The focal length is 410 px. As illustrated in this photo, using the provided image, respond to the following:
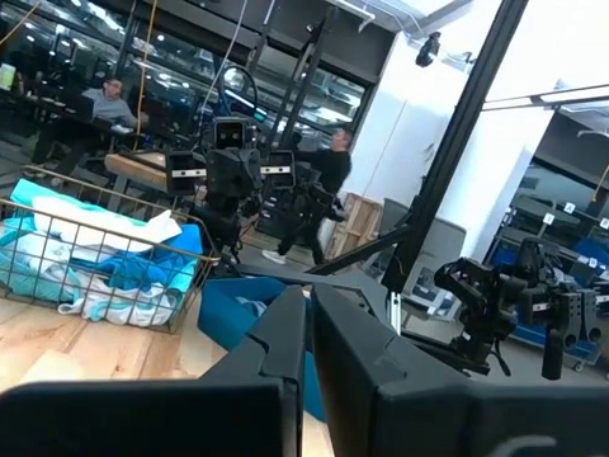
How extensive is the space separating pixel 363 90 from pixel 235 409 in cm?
516.3

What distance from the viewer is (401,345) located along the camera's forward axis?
7.1 centimetres

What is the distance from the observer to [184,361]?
1.598ft

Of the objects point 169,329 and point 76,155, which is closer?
point 169,329

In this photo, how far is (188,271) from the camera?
0.558m

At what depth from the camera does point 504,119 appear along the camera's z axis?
4.122 meters

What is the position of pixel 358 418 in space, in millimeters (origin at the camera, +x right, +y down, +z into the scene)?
(9, 32, 69)

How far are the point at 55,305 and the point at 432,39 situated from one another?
5002mm

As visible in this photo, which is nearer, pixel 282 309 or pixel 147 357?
pixel 282 309

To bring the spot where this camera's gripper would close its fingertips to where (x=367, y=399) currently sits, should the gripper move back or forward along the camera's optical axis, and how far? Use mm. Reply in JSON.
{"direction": "back", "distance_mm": 46}

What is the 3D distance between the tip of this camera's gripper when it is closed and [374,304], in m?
0.627

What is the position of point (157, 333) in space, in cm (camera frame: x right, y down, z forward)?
(-19.2, 13.7, 52.4)

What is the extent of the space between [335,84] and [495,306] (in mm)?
4402

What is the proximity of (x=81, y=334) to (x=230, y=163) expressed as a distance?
11.54 inches

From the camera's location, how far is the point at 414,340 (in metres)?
0.877

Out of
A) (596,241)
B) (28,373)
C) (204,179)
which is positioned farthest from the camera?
(596,241)

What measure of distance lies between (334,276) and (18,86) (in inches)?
161.47

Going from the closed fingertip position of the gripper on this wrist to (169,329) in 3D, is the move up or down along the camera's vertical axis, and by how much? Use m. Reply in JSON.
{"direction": "down", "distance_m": 0.117}

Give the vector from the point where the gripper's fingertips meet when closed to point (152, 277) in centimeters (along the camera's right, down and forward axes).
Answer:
(-20.3, 4.5, 42.0)

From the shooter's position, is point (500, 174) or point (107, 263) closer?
point (107, 263)

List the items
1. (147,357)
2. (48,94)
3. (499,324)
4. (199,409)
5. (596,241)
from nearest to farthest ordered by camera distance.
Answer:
(199,409), (147,357), (499,324), (48,94), (596,241)

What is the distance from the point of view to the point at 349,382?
7.2cm

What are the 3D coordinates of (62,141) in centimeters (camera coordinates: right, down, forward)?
(-248.0, -89.3, 402.7)

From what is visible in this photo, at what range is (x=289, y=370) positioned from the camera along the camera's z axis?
0.062 m

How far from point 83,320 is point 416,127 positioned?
4880 millimetres

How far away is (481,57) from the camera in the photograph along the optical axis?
2.465 feet

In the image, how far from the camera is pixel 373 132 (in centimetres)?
490.4
